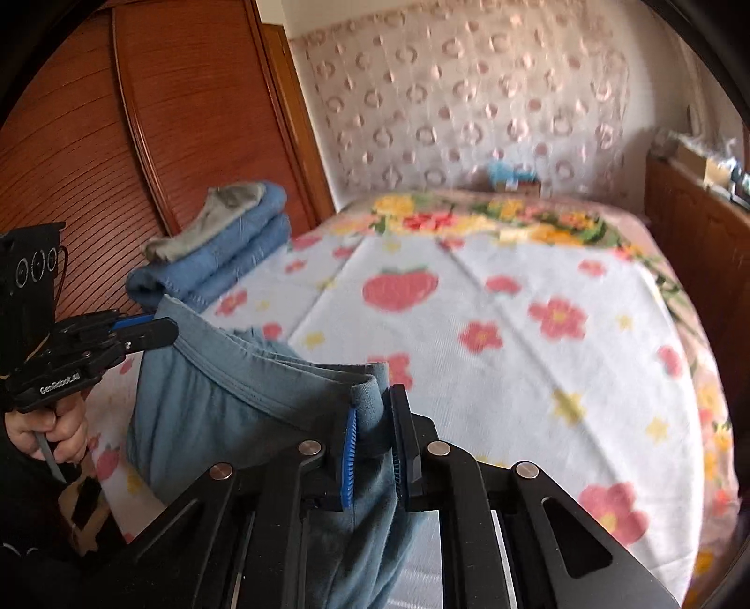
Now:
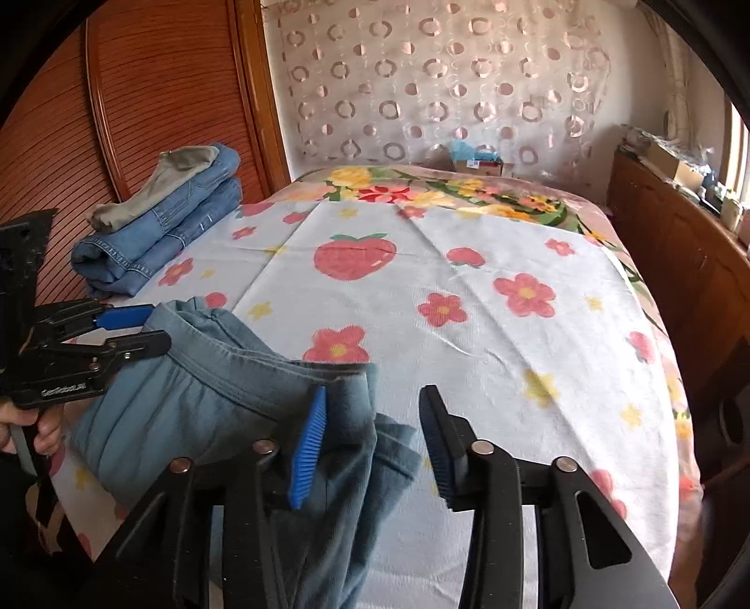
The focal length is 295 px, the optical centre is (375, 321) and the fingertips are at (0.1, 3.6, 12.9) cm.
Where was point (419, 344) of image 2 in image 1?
[459, 369]
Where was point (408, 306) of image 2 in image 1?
[449, 333]
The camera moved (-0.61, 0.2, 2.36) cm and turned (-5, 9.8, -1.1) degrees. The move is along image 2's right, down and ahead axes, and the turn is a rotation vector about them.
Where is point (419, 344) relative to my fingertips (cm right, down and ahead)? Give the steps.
Match in image 1: (459, 369)
Lens distortion: too large to triangulate
Depth ≈ 21.5 cm
Right of the camera = (x − centre x) × depth / focal length = (419 − 375) × 21.5 / 295 = 3.2 cm
Down from the camera = (y − centre y) × depth / focal length = (344 − 321) × 21.5 / 295 = 1.7 cm
Offset = (right, down, depth) − fingertips = (3.2, 1.7, 21.5) − (0.1, 3.6, 12.9) = (3.1, -1.9, 8.6) cm
Would the fingertips close on that exact spot? no
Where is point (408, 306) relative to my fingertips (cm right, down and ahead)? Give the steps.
Match in image 1: (449, 333)
Lens distortion: too large to triangulate
Depth ≈ 24.4 cm
Right of the camera = (x − centre x) × depth / focal length = (408 − 375) × 24.4 / 295 = 2.7 cm
Down from the camera = (y − centre y) × depth / focal length = (306 − 321) × 24.4 / 295 = -1.2 cm
Offset = (right, down, depth) − fingertips = (2.7, -1.2, 24.4) − (0.1, 3.6, 12.9) = (2.6, -4.8, 11.5) cm
Would the fingertips close on that exact spot? no
